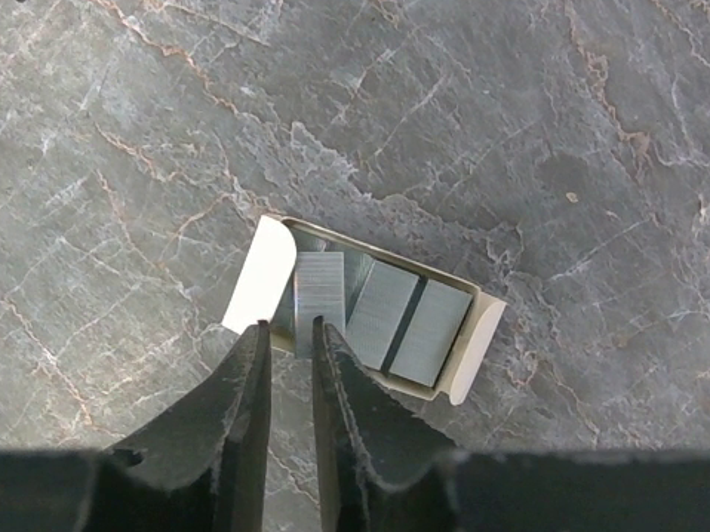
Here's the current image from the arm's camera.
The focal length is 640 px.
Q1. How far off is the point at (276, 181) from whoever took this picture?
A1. The point at (276, 181) sits about 16 centimetres away.

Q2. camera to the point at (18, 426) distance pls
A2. Approximately 17 centimetres.

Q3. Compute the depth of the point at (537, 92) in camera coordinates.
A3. Approximately 17 centimetres.

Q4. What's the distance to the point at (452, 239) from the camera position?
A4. About 17 centimetres from the camera.

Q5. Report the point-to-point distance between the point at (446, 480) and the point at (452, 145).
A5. approx 14 centimetres

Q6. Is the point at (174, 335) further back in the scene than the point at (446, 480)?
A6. Yes

